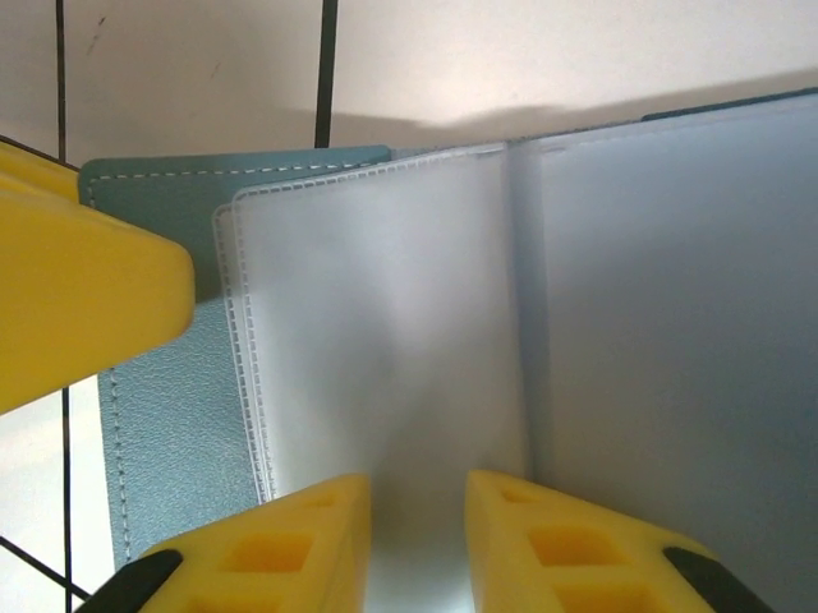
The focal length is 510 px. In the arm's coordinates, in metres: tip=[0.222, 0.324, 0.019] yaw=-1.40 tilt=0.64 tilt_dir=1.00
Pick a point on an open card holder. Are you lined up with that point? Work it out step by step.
Open card holder: pixel (166, 409)
Going straight down, the gripper lands at: (427, 492)
Offset right in the picture ≈ -0.052 m
Offset up in the picture ≈ 0.014 m
Picture right, in the arm's axes = (cos(yaw), sin(yaw)) = (cos(-1.40), sin(-1.40)) = (0.170, -0.985)
Picture up, in the arm's axes = (-sin(yaw), cos(yaw)) = (0.985, 0.170)
Move = offset right × picture right + offset up × picture up = -0.052 × (0.170, -0.985) + 0.014 × (0.985, 0.170) = (0.005, 0.054) m
New position = tip + move = (0.222, 0.324) + (0.005, 0.054) = (0.227, 0.378) m
Distance to move = √(0.005² + 0.054²) = 0.054 m
Lined up (within 0.02 m)? 0.054 ≥ 0.02, so no
